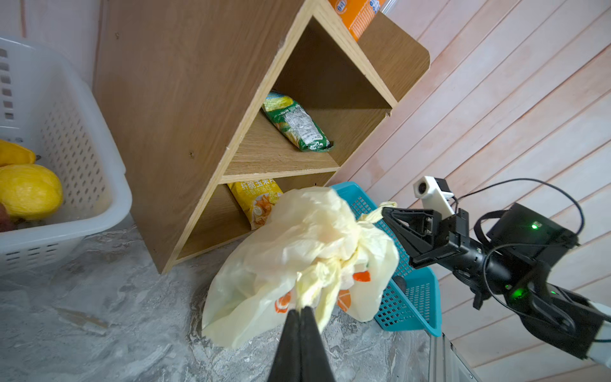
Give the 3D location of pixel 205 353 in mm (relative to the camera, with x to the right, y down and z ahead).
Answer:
(-113, 175, 256)

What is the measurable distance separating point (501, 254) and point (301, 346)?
376 millimetres

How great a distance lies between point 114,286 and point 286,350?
275mm

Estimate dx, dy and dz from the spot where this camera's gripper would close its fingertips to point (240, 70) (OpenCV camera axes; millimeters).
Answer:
(-43, -139, 65)

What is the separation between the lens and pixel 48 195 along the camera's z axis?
0.703 ft

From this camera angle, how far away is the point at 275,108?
0.362 meters

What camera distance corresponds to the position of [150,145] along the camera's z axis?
0.248m

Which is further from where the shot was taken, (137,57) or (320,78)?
(320,78)

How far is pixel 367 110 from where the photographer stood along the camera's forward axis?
410 millimetres

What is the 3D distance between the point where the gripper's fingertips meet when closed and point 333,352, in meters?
0.340

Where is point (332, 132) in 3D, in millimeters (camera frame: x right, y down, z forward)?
(70, -128, 454)

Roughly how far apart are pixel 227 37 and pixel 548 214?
0.746 m

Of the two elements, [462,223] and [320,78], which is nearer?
[462,223]

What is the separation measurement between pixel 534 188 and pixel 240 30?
0.711 metres

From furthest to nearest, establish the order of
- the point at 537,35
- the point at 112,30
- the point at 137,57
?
the point at 537,35 > the point at 112,30 > the point at 137,57

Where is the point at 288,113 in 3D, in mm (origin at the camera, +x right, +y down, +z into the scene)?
(-19, -131, 359)

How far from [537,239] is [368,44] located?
0.382 meters

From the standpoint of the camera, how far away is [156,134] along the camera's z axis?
0.237 metres

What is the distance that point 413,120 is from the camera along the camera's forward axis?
62.6cm

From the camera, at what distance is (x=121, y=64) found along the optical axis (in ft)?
0.855

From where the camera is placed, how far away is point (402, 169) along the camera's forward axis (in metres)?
0.658

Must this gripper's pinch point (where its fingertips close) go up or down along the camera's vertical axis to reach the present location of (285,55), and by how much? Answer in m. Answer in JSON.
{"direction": "up", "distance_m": 0.141}

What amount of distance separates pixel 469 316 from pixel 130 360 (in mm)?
779

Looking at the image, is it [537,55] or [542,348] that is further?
[542,348]

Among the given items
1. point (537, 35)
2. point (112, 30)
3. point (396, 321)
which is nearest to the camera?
point (112, 30)

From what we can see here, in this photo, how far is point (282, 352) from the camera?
69mm

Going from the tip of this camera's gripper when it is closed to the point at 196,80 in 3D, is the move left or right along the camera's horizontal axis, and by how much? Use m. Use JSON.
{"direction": "left", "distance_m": 0.089}
